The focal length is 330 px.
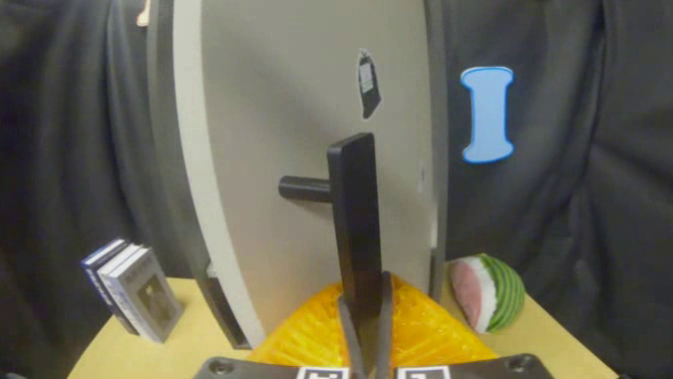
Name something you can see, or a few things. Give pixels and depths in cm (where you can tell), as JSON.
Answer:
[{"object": "cabinet door", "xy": [298, 76]}, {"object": "watermelon slice toy", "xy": [490, 292], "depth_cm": 64.8}, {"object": "tabletop", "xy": [129, 375]}]

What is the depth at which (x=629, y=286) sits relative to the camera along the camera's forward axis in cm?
67.4

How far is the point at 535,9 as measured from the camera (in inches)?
26.82

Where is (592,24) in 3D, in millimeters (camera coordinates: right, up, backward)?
(782, 559, -643)

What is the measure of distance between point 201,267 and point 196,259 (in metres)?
0.021

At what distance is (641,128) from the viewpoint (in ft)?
2.011

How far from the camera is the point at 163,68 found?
13.03 inches

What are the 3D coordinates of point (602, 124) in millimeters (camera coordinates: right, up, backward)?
(836, 208, -761)

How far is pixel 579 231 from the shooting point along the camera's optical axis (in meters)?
0.901

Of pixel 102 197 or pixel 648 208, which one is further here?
pixel 102 197

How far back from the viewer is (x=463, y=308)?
0.717 metres

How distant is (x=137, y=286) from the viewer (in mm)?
612

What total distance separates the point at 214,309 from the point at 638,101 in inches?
46.38

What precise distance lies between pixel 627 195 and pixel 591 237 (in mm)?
230

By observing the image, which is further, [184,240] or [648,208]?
[648,208]

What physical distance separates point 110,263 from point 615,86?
1.464 m

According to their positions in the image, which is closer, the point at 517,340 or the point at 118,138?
the point at 517,340

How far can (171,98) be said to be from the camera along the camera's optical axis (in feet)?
1.162
